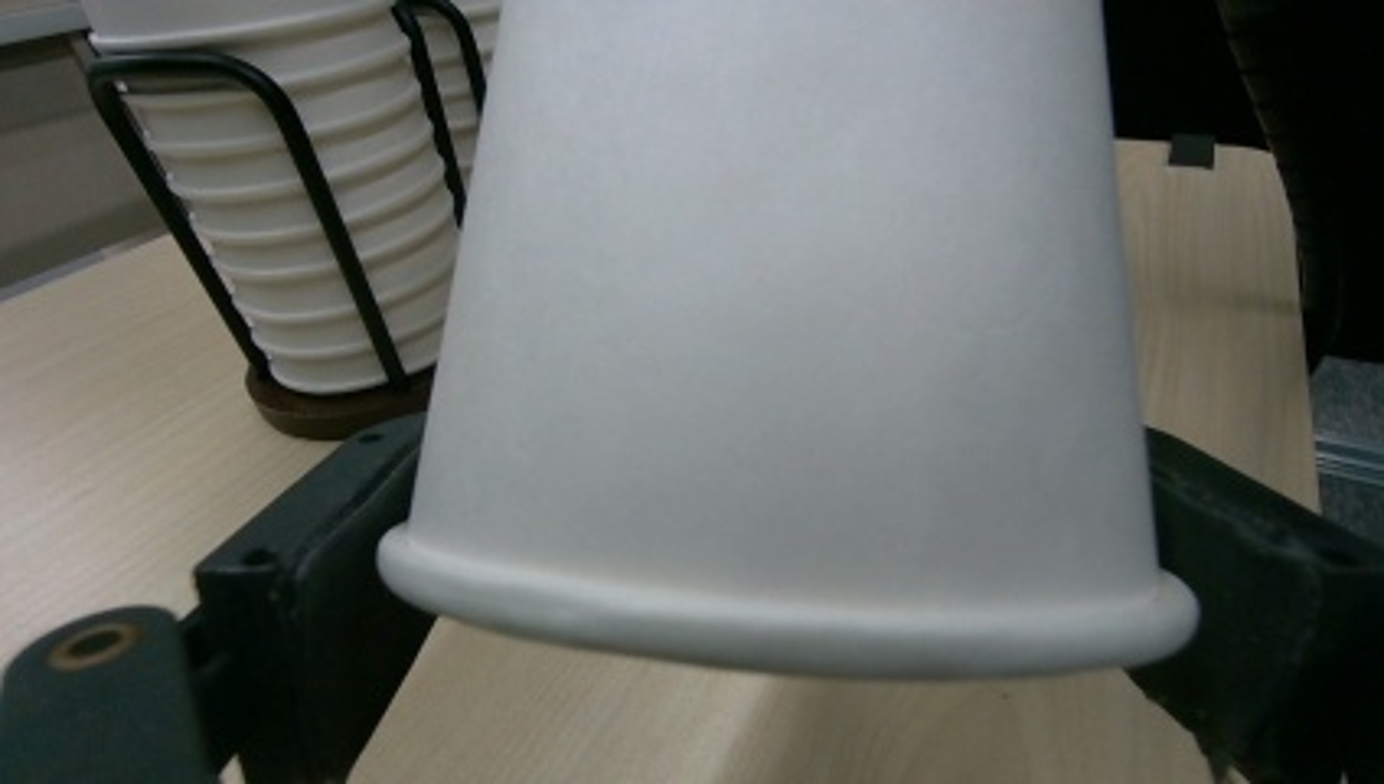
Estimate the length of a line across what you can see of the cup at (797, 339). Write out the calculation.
Actual span ≈ 6.2 cm
Edge pixels: (445, 339), (1131, 339)
Span in pixels = 1131 - 445 = 686 px
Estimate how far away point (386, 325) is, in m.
0.246
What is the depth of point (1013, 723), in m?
0.151
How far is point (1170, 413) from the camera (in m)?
0.224
